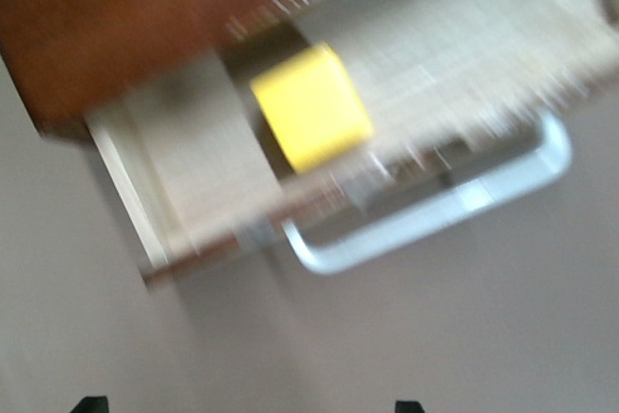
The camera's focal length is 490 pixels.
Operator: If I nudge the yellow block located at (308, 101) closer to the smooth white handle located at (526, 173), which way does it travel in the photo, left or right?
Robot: right
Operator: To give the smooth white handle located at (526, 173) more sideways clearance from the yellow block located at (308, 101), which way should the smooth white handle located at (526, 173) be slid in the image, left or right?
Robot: right
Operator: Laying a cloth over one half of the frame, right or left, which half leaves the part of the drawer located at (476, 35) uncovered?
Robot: left
